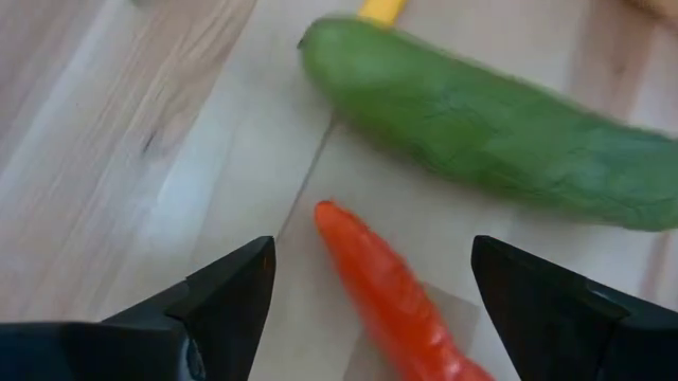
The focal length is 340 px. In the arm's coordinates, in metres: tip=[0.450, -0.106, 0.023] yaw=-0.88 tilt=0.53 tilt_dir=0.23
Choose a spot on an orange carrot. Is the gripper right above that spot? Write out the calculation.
Orange carrot: pixel (387, 291)
Spot straight below the gripper: (368, 253)
Offset right in the picture ≈ 0.006 m
Offset up in the picture ≈ -0.013 m
Picture right, in the arm's axes = (cos(yaw), sin(yaw)) = (cos(-0.88), sin(-0.88)) = (0.637, -0.771)
Picture up, in the arm's axes = (-sin(yaw), cos(yaw)) = (0.771, 0.637)
Move = offset right · picture right + offset up · picture up = 0.006 · (0.637, -0.771) + (-0.013) · (0.771, 0.637) = (-0.006, -0.013) m
New position = tip + move = (0.450, -0.106) + (-0.006, -0.013) = (0.444, -0.119) m
Length of the move = √((-0.006)² + (-0.013)²) = 0.014 m
Lined up (within 0.02 m)? 0.014 < 0.02, so yes
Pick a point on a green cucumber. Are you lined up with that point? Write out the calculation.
Green cucumber: pixel (497, 148)
Spot straight below the gripper: (368, 253)
Offset right in the picture ≈ 0.039 m
Offset up in the picture ≈ 0.033 m
Picture right, in the arm's axes = (cos(yaw), sin(yaw)) = (cos(-0.88), sin(-0.88)) = (0.637, -0.771)
Picture up, in the arm's axes = (-sin(yaw), cos(yaw)) = (0.771, 0.637)
Move = offset right · picture right + offset up · picture up = 0.039 · (0.637, -0.771) + 0.033 · (0.771, 0.637) = (0.050, -0.009) m
New position = tip + move = (0.450, -0.106) + (0.050, -0.009) = (0.500, -0.115) m
Length of the move = √(0.050² + (-0.009)²) = 0.051 m
Lined up (within 0.02 m)? 0.051 ≥ 0.02, so no
